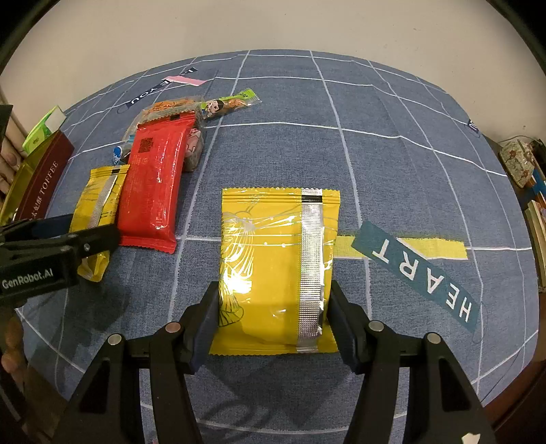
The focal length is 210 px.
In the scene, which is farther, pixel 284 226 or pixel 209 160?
pixel 209 160

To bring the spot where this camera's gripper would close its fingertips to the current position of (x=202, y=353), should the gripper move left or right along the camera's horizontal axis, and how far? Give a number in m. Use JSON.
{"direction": "left", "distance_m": 0.030}

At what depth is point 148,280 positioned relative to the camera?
0.416 ft

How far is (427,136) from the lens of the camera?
0.19 meters

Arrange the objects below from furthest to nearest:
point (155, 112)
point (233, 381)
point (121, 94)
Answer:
point (121, 94)
point (155, 112)
point (233, 381)

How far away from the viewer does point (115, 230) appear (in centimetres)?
12.4

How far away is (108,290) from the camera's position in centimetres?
12.2

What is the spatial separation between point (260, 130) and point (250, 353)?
0.609ft

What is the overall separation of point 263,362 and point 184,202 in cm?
12.7

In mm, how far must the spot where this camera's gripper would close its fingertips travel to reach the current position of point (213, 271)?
40

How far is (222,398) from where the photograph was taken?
0.09 m

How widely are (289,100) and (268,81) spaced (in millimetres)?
64

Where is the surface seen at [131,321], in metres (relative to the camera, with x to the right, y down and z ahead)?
(-0.098, 0.062, 0.114)

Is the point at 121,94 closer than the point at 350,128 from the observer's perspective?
No

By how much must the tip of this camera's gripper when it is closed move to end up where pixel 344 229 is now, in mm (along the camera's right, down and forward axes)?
(49, -38, 12)

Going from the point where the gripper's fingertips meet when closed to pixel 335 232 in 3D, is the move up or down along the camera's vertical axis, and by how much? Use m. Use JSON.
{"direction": "up", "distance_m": 0.036}

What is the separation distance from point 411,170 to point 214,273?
0.20 metres

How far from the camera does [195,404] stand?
91mm

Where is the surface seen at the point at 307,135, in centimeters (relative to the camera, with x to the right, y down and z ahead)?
(3.4, -9.1, 18.4)

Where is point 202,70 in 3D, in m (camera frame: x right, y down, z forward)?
(-0.122, -0.284, 0.275)

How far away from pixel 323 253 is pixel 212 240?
74mm

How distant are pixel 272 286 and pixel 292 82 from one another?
0.882ft

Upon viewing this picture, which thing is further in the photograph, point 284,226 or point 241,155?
point 241,155

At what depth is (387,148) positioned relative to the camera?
17.9 cm

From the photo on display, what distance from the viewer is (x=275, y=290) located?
106mm

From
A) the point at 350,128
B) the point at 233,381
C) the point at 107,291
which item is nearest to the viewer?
the point at 233,381

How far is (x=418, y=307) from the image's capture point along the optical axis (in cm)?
11.3
